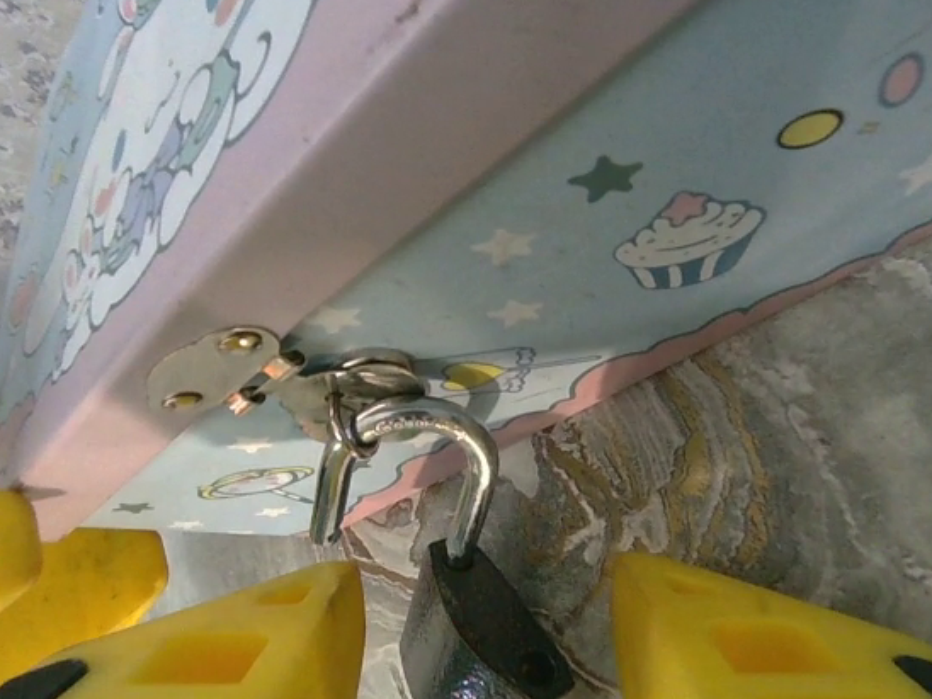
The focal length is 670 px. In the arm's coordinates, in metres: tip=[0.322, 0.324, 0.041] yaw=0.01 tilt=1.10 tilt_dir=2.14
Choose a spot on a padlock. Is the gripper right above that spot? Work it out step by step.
Padlock: at (480, 638)
Going straight down, the gripper lands at: (597, 593)
Offset right in the image ~ -0.006 m
Offset up in the image ~ -0.006 m
Image right, in the arm's axes = (cos(yaw), sin(yaw)) = (cos(0.01), sin(0.01)) = (1.000, 0.010)
Image up, in the arm's axes = (-sin(yaw), cos(yaw)) = (-0.010, 1.000)
Move = offset right * image right + offset up * image up = -0.006 * (1.000, 0.010) + (-0.006) * (-0.010, 1.000) = (-0.006, -0.006) m
New position = tip + move = (0.322, 0.324) + (-0.006, -0.006) = (0.316, 0.318) m
Distance to move = sqrt((-0.006)**2 + (-0.006)**2) = 0.008 m
Lined up (within 0.02 m)? 0.008 < 0.02, so yes
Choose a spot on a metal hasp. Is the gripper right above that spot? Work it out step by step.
Metal hasp: at (218, 364)
Going straight down, the gripper lands at: (597, 593)
Offset right in the image ~ -0.003 m
Offset up in the image ~ 0.025 m
Image right, in the arm's axes = (cos(yaw), sin(yaw)) = (cos(0.01), sin(0.01)) = (1.000, 0.010)
Image up, in the arm's axes = (-sin(yaw), cos(yaw)) = (-0.010, 1.000)
Move = offset right * image right + offset up * image up = -0.003 * (1.000, 0.010) + 0.025 * (-0.010, 1.000) = (-0.003, 0.025) m
New position = tip + move = (0.322, 0.324) + (-0.003, 0.025) = (0.319, 0.349) m
Distance to move = sqrt((-0.003)**2 + 0.025**2) = 0.025 m
Lined up (within 0.02 m)? 0.025 >= 0.02, so no
